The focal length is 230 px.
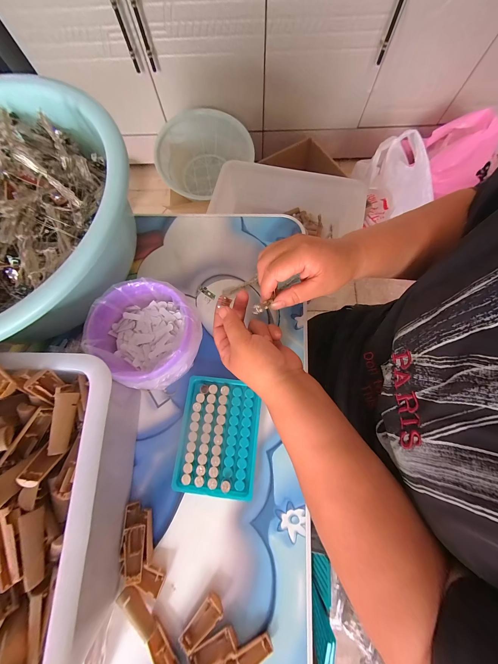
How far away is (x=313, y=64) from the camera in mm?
749

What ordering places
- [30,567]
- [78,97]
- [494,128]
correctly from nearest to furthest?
[30,567]
[78,97]
[494,128]

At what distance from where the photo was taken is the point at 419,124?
925 millimetres

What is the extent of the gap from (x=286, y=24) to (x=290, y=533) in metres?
1.178

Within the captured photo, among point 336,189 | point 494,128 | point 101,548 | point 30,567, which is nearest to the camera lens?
point 30,567

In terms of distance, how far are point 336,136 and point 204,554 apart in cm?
136.1

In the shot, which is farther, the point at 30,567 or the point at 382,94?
the point at 382,94

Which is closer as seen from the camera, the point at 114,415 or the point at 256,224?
the point at 114,415

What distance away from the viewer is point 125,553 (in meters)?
0.247

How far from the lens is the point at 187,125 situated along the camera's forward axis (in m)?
0.783

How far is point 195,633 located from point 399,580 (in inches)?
8.85

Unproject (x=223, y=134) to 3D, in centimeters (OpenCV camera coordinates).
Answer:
(-9.1, -71.0, 81.4)

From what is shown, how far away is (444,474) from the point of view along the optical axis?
162mm

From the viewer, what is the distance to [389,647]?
158 mm

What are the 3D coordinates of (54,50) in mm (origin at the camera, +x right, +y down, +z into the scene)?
(-596, -864, 694)

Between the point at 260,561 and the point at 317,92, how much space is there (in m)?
1.305

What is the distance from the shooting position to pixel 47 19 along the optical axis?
63.3 cm

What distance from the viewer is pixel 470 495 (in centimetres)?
14.5

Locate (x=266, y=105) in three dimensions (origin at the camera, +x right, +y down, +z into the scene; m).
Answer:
(0.068, -0.881, 0.878)

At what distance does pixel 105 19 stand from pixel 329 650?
167.4 cm

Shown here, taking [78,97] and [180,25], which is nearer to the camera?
[78,97]

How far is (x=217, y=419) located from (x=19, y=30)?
4.024 ft

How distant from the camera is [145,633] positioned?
232mm
